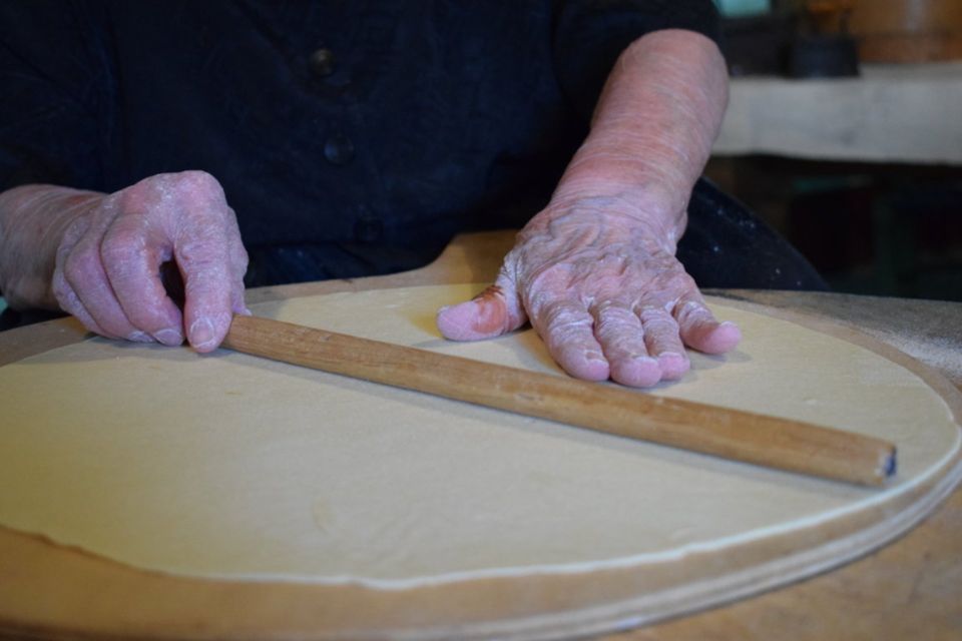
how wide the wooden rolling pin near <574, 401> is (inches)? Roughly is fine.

roughly 1in

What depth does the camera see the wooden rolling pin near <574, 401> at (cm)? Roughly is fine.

Its depth is about 97cm.

